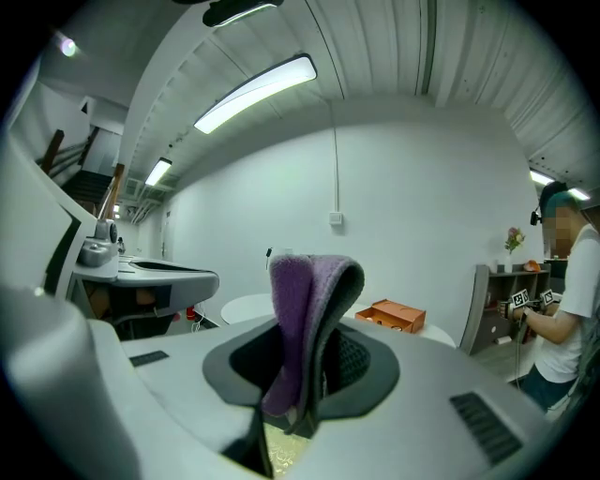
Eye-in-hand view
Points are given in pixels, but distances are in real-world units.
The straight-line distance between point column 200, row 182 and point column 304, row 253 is 2.106 m.
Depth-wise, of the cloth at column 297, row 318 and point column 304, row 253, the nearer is the cloth at column 297, row 318.
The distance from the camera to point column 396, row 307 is 0.608 m.
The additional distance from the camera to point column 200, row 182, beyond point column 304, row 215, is 0.779 m.
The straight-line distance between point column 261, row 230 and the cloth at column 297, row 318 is 1.250 m.
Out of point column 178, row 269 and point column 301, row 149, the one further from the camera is point column 301, row 149.
